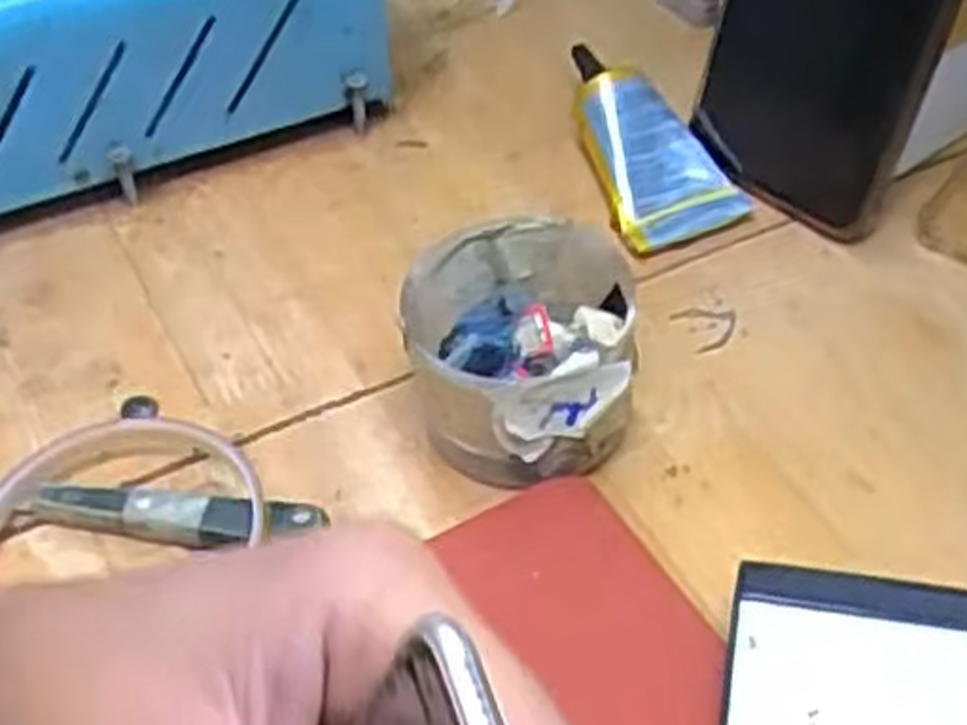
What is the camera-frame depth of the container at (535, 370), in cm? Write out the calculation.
Opposite edges: (513, 218), (513, 488)
Physical size across the view ≈ 7.9 cm
Apparent size = 488 - 218 = 270 px
Focal length ≈ 1280 px
Distance = focal length * physical size / apparent size = 1280 * 7.9 / 270 = 37.5 cm
